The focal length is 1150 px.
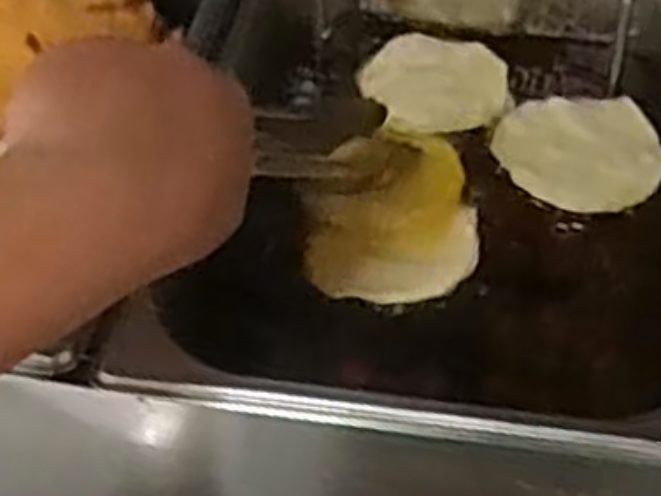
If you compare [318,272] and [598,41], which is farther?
[598,41]

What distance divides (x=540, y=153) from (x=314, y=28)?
0.147m

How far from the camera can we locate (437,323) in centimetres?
57.8

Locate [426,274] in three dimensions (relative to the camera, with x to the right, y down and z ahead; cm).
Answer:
(4.7, 1.3, 54.7)

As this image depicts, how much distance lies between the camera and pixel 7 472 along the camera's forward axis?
634 mm

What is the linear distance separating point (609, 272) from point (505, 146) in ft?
0.293

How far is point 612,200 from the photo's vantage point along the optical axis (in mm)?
583

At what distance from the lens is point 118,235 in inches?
13.86

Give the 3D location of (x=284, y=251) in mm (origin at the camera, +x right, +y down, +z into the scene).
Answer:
(-21, 2, 582)

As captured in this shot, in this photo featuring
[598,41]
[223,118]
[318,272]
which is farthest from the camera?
[598,41]

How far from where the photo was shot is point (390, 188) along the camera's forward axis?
59.4cm

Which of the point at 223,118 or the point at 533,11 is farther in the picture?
the point at 533,11

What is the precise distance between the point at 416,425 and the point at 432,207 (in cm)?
15.8

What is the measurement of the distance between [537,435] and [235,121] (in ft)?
0.551

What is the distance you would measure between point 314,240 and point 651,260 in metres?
0.170

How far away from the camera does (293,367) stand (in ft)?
1.876

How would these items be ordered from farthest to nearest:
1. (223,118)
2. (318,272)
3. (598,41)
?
1. (598,41)
2. (318,272)
3. (223,118)

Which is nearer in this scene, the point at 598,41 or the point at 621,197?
the point at 621,197

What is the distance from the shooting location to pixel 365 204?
588 millimetres

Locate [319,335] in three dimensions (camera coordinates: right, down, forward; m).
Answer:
(-0.004, 0.044, 0.576)

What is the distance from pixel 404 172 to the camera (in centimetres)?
60.2

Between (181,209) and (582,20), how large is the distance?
37.8 centimetres

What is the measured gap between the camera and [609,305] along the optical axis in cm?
56.9
